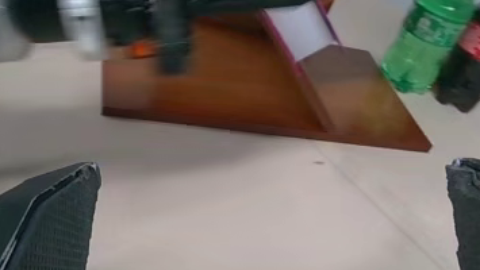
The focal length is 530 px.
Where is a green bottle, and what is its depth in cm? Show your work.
Location: (441, 12)
Edge pixels: (413, 6), (462, 33)
Span in the image = √((462 − 413)² + (33 − 6)²) = 56 px
Real span ≈ 5.4 cm
Depth = focal length × real span / span in the image = 530 × 5.4 / 56 = 51.1 cm
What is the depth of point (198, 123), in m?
0.401
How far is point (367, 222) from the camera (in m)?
0.381
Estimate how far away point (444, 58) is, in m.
0.539
